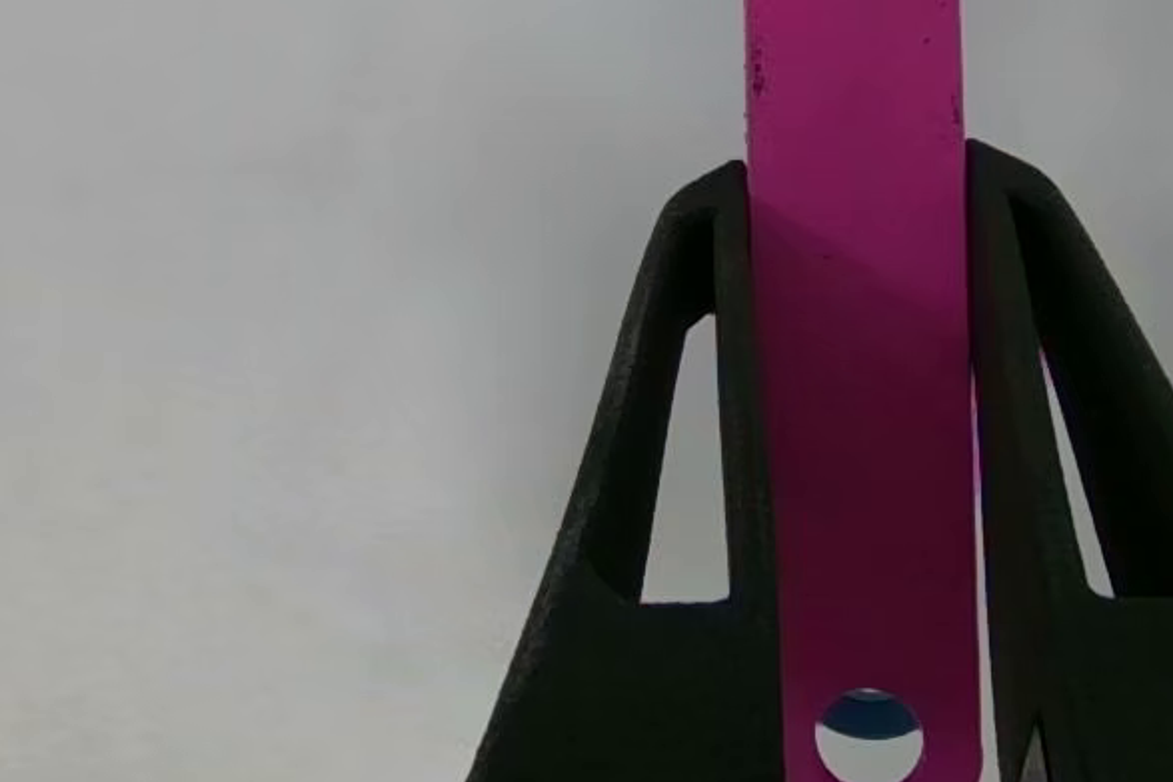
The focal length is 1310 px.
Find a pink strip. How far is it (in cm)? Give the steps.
Position in the image: (854, 113)
Edge pixels: (749, 176), (963, 170)
Apparent size = √((963 − 749)² + (176 − 170)²) = 214 px
True size ≈ 2.0 cm
Depth = focal length × true size ÷ apparent size = 1310 × 2.0 ÷ 214 = 12.2 cm
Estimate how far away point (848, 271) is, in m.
0.120
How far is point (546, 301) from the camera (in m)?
0.196
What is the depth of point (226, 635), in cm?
19.0
